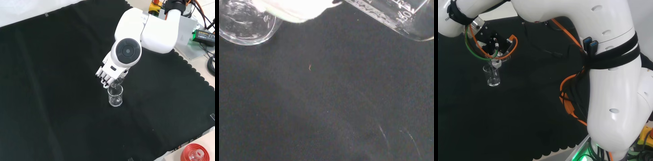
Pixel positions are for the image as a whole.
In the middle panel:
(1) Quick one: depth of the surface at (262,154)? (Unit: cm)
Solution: 23.3cm.
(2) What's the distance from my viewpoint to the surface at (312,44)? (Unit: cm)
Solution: Close to 28.0cm.
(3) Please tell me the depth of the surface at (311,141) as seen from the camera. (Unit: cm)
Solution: 25.4cm or so.
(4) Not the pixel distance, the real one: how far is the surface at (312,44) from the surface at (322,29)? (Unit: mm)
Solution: roughly 21mm
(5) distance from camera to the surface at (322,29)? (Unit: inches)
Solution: 11.4in from the camera.
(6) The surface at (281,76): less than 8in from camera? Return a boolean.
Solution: false
